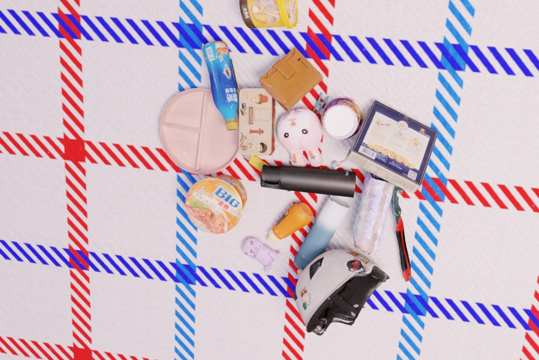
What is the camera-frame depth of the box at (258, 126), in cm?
118.0
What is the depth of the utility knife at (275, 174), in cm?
123.0
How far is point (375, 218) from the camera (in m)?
1.122
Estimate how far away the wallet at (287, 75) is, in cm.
113.4
